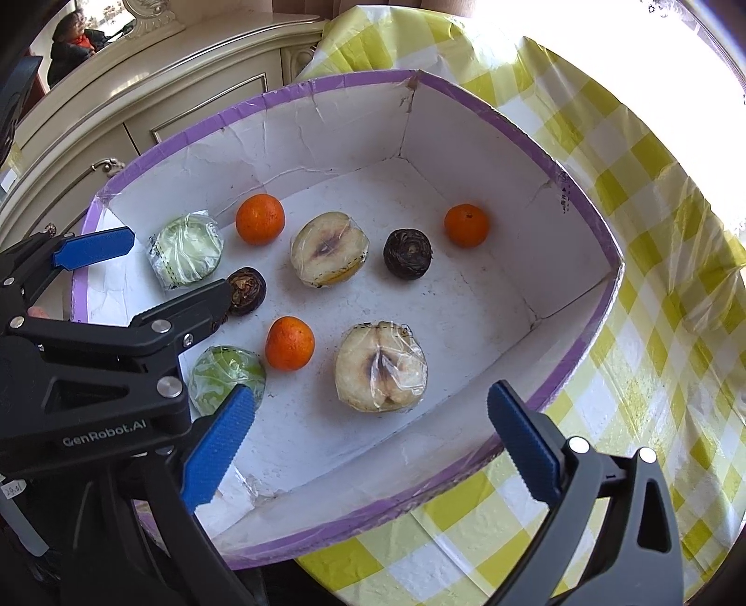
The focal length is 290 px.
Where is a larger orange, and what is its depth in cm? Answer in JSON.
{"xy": [291, 341], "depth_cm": 18.4}
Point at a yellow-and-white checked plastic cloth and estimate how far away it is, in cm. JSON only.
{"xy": [436, 546], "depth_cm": 16.7}
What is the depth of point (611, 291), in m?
0.127
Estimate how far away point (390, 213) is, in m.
0.270
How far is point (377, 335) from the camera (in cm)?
19.4
